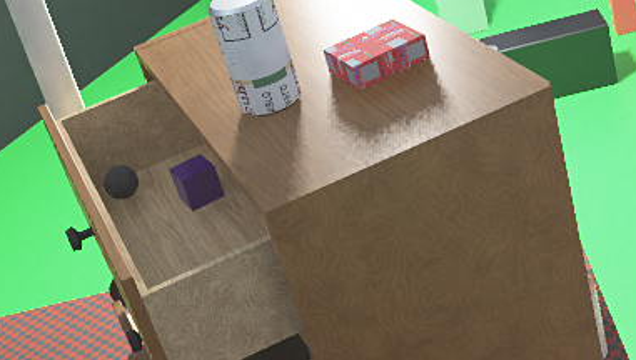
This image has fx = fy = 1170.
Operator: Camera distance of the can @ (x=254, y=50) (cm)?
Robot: 116 centimeters
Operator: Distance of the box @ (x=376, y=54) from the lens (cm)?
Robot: 119 centimeters
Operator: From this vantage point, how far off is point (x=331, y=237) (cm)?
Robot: 107 centimeters
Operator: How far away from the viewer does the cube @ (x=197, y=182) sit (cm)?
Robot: 136 centimeters
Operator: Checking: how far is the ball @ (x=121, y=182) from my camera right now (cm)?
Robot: 142 centimeters
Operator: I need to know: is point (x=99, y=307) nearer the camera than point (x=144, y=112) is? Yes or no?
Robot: no
